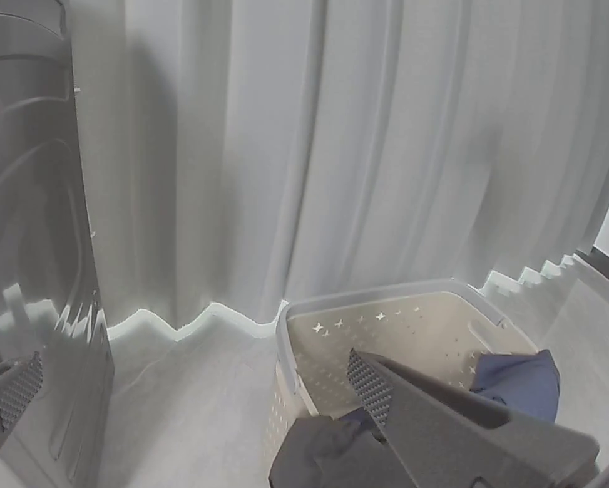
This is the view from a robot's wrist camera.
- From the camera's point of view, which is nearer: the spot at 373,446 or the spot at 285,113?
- The spot at 373,446.
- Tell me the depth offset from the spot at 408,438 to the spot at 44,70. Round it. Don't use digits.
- Fifteen centimetres.
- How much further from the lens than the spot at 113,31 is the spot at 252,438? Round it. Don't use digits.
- Nineteen centimetres.
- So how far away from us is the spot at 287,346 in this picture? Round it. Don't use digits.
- Forty-two centimetres.
